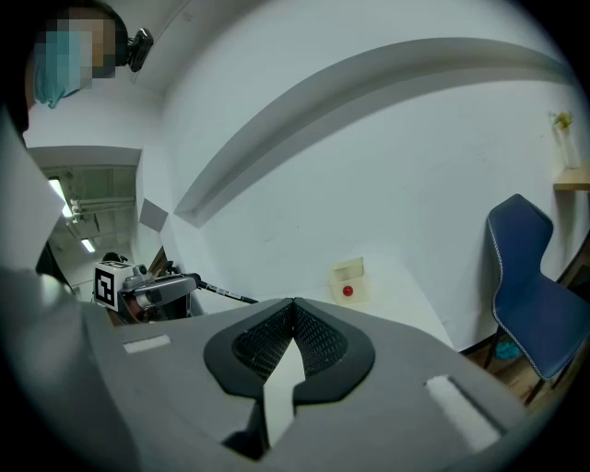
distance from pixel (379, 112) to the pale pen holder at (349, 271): 58.1 cm
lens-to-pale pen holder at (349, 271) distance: 42.2 cm
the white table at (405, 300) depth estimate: 27.9 cm
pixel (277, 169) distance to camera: 57.6 cm
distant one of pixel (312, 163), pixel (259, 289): pixel (259, 289)
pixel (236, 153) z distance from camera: 56.6 cm
